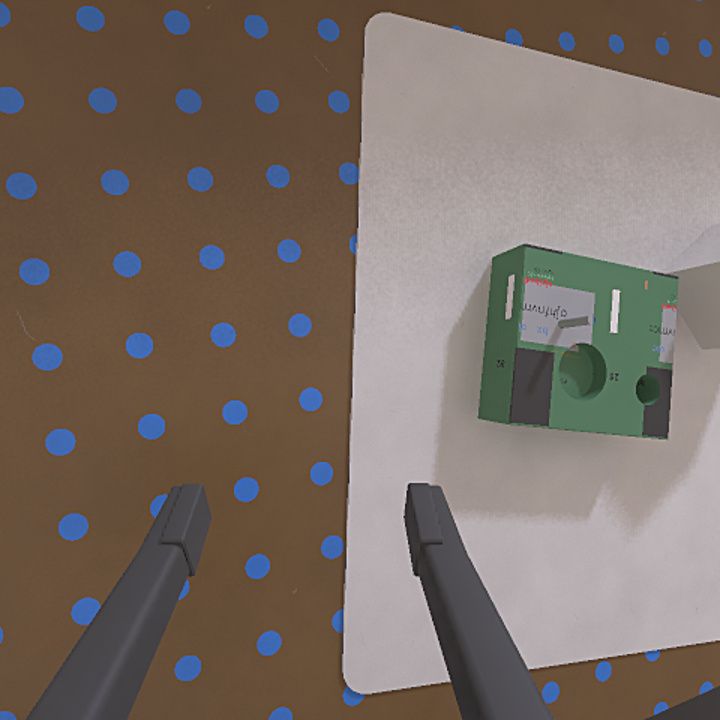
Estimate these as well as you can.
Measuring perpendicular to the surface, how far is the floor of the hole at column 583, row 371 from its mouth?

0.7 centimetres

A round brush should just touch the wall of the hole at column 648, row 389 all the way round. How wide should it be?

1.5 centimetres

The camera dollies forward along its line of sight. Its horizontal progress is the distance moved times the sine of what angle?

18 deg

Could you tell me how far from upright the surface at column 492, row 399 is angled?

0 deg

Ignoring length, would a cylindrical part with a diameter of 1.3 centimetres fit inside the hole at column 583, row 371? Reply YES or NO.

YES

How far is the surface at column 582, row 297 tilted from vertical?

90 deg

